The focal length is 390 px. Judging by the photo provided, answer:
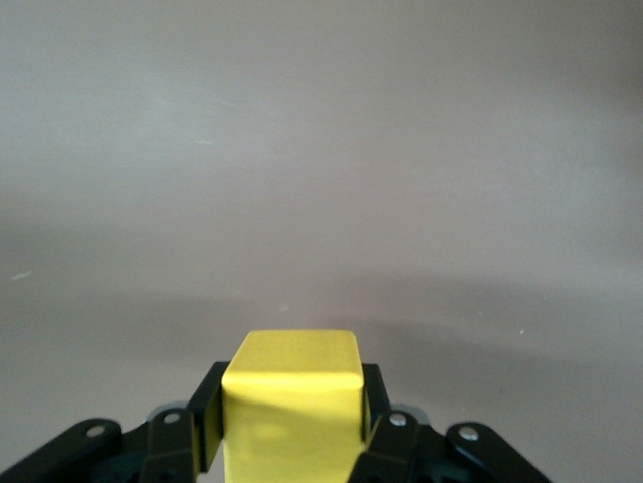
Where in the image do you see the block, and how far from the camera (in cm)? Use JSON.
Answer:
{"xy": [290, 392], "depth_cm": 13.4}

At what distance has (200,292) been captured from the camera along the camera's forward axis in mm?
319

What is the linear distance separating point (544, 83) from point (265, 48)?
0.690 ft

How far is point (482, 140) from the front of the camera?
0.294 m

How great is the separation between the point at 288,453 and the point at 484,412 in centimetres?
24.6

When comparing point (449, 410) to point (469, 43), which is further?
point (449, 410)

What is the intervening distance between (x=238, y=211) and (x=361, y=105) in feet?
0.412

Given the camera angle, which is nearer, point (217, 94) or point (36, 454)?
point (36, 454)

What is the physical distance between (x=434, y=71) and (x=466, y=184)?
0.288ft

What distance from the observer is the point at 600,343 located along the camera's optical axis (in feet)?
1.018

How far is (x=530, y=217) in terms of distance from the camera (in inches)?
11.82

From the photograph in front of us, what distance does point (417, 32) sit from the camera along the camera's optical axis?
287 millimetres

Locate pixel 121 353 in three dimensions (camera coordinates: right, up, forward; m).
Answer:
(-0.173, -0.094, 0.328)

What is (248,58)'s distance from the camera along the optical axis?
0.294 m

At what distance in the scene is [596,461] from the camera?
0.323 m

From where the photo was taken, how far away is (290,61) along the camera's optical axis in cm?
29.3

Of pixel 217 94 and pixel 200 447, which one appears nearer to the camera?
pixel 200 447

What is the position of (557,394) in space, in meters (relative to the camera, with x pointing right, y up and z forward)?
(0.192, -0.125, 0.317)
